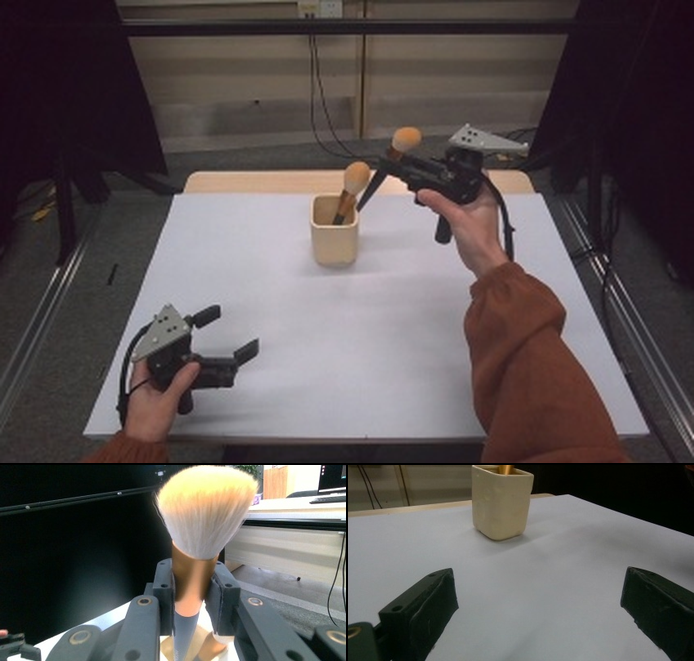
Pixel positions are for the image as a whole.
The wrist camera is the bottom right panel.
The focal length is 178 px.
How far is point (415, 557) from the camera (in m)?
0.25
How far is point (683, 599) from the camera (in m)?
0.06
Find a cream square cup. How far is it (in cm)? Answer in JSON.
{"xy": [501, 502], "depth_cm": 26.8}
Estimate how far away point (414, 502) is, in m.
1.32
